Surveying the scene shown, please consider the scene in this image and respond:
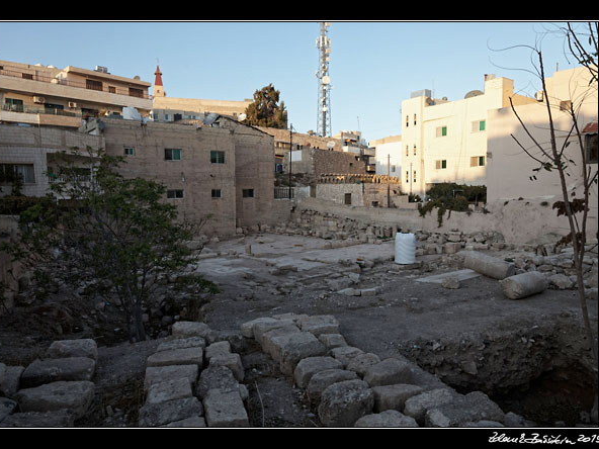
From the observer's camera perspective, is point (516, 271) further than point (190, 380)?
Yes

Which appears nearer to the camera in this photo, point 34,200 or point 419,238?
point 34,200

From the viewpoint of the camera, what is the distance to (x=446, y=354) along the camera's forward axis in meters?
6.43

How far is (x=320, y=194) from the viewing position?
1254 inches

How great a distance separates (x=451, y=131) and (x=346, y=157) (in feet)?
34.6

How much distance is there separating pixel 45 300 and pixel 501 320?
8957mm

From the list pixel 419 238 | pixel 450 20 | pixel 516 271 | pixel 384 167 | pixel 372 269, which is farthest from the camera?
pixel 384 167

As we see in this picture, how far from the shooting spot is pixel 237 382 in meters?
4.54

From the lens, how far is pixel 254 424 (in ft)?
13.6

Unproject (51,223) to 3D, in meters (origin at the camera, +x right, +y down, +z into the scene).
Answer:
(-4.47, -0.01, 7.52)

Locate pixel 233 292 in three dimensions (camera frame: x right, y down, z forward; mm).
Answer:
(-1685, 1736, 10676)

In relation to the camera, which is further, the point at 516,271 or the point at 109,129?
the point at 109,129

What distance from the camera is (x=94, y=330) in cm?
857

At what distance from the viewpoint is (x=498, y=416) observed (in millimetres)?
3929

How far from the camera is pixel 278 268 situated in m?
14.2

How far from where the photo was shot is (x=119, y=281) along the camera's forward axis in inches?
272

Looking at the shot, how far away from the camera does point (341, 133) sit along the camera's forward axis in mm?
56979

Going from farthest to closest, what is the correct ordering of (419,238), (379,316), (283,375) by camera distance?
(419,238) → (379,316) → (283,375)

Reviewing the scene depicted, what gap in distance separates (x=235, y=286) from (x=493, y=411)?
328 inches

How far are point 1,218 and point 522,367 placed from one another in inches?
425

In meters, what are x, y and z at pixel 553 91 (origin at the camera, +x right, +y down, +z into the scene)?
(11.72, -6.13, 19.53)

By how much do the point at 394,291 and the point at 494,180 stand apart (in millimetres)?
12455

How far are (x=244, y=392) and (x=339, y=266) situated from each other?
10.7 meters
